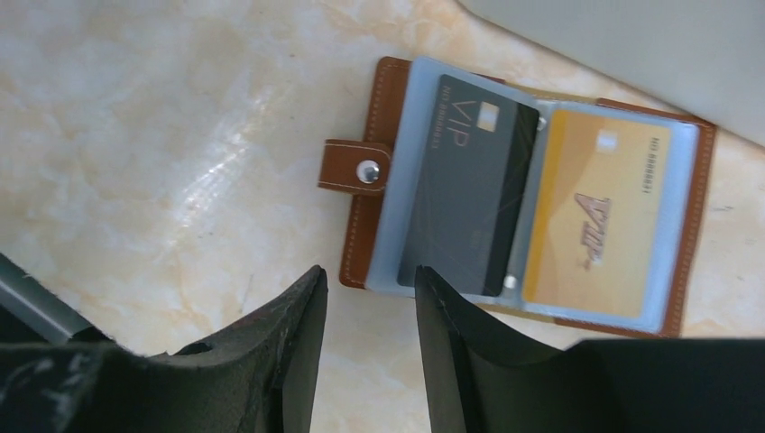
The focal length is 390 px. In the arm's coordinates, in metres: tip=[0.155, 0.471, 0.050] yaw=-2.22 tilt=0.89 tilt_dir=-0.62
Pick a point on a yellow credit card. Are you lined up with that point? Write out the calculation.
Yellow credit card: pixel (594, 230)
Where the gripper would land if lowered straight down: (373, 270)
Gap right in the image ≈ 0.096 m
Gap up in the image ≈ 0.016 m
Image right, in the arm's axes = (cos(yaw), sin(yaw)) = (cos(-2.22), sin(-2.22)) = (-0.605, -0.797)
Image up, in the arm's axes = (-sin(yaw), cos(yaw)) = (0.797, -0.605)
Move = gap right · image right + gap up · image up = 0.096 · (-0.605, -0.797) + 0.016 · (0.797, -0.605) = (-0.045, -0.086) m
Target = tip + move = (0.155, 0.471) + (-0.045, -0.086) = (0.110, 0.385) m
Distance to move = √((-0.045)² + (-0.086)²) = 0.097 m
Lined up (within 0.02 m)? 0.097 ≥ 0.02, so no
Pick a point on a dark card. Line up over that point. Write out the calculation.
Dark card: pixel (482, 134)
Where the gripper would land if lowered straight down: (373, 270)
Gap right in the image ≈ 0.044 m
Gap up in the image ≈ 0.056 m
Image right, in the arm's axes = (cos(yaw), sin(yaw)) = (cos(-2.22), sin(-2.22)) = (-0.605, -0.797)
Image up, in the arm's axes = (-sin(yaw), cos(yaw)) = (0.797, -0.605)
Move = gap right · image right + gap up · image up = 0.044 · (-0.605, -0.797) + 0.056 · (0.797, -0.605) = (0.018, -0.069) m
Target = tip + move = (0.155, 0.471) + (0.018, -0.069) = (0.173, 0.402) m
Distance to move = √(0.018² + (-0.069)²) = 0.071 m
Lined up to begin with (within 0.02 m)? 0.071 ≥ 0.02, so no
